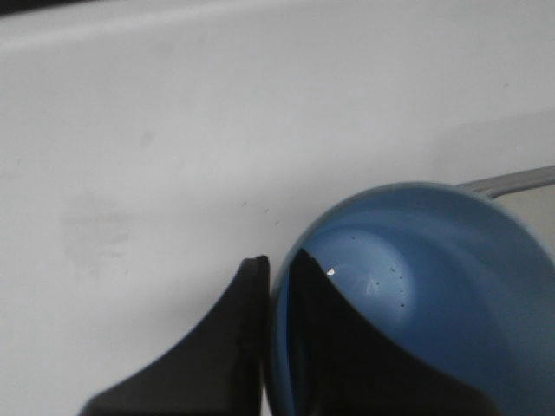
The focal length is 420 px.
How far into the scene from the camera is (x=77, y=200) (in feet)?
0.785

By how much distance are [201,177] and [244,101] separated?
0.051 m

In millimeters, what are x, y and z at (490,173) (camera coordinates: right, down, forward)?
(124, -9, 250)

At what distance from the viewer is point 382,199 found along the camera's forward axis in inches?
6.81

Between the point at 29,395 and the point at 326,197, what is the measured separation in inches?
7.58

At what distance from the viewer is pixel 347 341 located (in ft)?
0.248

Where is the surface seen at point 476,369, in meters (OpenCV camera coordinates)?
(0.072, 0.066, 0.156)

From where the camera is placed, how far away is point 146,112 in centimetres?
24.7

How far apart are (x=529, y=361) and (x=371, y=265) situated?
0.211 ft

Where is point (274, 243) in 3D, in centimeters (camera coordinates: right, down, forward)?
(-0.2, 3.1, 24.4)

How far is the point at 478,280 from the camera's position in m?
0.164

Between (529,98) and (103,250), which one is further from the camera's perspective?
(529,98)

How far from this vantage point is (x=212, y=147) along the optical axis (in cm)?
24.7

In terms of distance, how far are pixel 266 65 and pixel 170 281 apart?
0.137 meters

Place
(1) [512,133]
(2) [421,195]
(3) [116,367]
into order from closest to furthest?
(2) [421,195], (3) [116,367], (1) [512,133]

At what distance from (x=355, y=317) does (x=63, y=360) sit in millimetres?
206

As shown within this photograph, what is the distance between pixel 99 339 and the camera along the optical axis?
23.2 centimetres

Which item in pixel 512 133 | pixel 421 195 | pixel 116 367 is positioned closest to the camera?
pixel 421 195

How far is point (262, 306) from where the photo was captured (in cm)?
9.3

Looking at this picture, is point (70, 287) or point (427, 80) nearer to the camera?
point (70, 287)

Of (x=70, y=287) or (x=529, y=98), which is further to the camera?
(x=529, y=98)

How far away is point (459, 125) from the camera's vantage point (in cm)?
25.5

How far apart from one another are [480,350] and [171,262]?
0.158 meters
